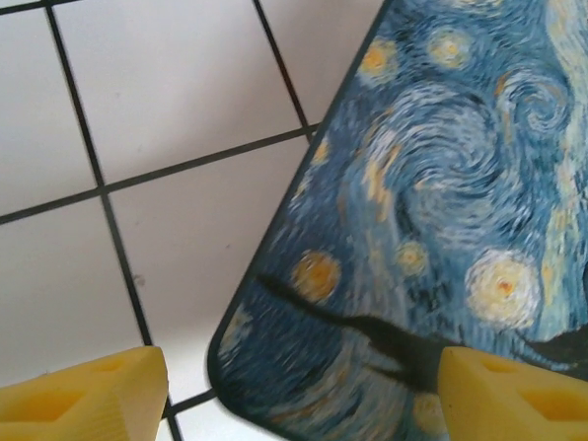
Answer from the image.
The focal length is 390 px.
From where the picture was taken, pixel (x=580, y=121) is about 125 millimetres away.
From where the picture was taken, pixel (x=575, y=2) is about 135 millimetres away.
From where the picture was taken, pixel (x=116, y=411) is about 71 millimetres away.
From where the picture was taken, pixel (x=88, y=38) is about 190 millimetres away.
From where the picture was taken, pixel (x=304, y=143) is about 193 millimetres away.
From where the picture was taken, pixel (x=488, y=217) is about 114 millimetres away.
